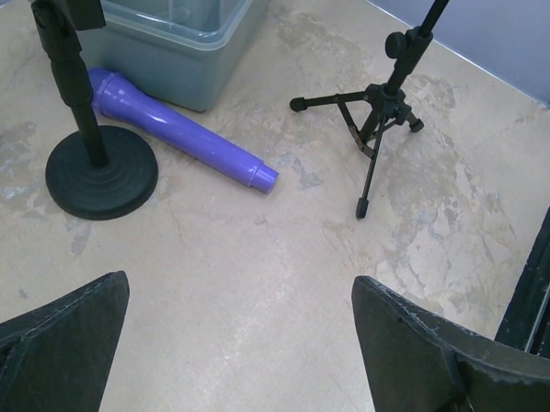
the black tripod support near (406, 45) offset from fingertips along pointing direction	25.5 centimeters
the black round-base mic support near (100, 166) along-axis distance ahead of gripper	21.8 centimeters
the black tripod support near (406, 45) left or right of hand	right
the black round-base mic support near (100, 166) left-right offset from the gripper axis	left 15.0 centimeters
